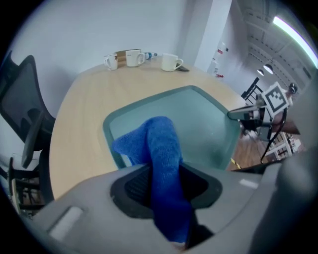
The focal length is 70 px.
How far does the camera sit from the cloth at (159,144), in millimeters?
Depth: 97 millimeters.

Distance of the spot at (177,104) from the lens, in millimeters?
Approximately 215 millimeters.

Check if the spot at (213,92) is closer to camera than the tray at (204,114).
no

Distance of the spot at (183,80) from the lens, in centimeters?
Maybe 33.1 centimeters.

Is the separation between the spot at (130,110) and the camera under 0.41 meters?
yes

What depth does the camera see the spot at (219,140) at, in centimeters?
It's about 16.5 centimeters away.

